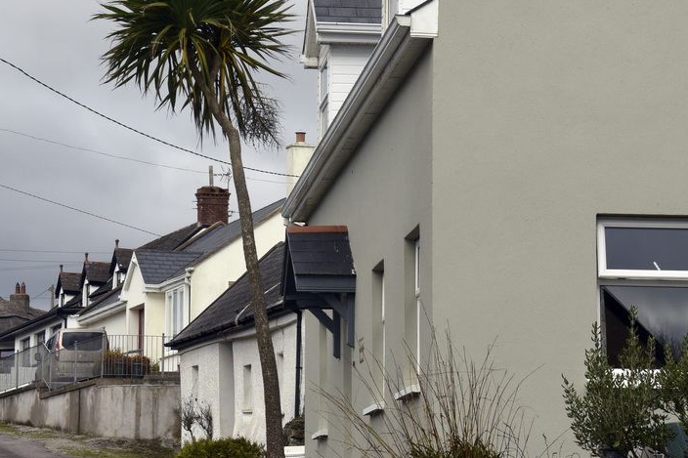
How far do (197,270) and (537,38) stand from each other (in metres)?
32.2

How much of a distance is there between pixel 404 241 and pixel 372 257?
5.47 feet

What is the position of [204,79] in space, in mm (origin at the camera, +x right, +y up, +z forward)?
(-1522, 1632, 16283)

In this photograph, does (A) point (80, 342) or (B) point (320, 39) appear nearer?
(B) point (320, 39)

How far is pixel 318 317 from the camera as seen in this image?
668 inches

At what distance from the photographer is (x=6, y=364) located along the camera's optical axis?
57065 mm

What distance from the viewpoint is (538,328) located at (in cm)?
1100

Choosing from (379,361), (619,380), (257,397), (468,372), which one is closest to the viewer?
(619,380)

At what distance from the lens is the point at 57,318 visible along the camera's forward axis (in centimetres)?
6360

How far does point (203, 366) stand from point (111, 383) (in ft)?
28.5

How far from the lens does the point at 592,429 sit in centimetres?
847

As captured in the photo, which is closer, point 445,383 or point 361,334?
point 445,383

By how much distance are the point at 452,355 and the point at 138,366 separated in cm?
3352

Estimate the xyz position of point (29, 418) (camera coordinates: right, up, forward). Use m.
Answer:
(-10.11, -6.09, 48.47)

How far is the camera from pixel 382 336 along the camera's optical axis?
1416cm

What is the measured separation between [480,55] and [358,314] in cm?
490

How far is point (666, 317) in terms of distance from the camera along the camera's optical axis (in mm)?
11103

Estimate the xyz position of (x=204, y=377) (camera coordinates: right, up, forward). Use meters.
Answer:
(-3.02, -3.22, 32.70)

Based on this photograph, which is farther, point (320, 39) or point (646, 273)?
point (320, 39)

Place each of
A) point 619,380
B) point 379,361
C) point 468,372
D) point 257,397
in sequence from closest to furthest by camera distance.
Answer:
point 619,380, point 468,372, point 379,361, point 257,397

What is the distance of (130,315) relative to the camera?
50672 mm

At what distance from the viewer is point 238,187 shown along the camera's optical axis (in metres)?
16.1

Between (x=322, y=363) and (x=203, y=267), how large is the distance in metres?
24.4
